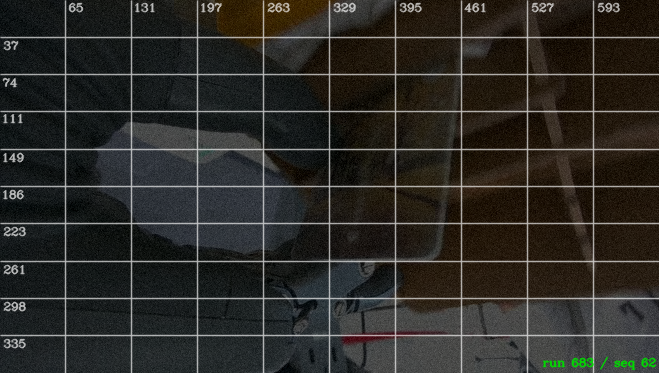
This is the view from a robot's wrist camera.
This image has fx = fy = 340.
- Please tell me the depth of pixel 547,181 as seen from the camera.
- ~18.4 cm
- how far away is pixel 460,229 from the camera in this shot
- ~20.6 cm
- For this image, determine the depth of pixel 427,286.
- ~20.5 cm
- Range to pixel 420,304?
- ~20.3 cm
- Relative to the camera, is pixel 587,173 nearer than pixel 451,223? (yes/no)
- Yes
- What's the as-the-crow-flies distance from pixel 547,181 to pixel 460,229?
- ~5.3 cm
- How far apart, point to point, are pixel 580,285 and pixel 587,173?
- ~5.8 cm
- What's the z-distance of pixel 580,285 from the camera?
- ~15.7 cm
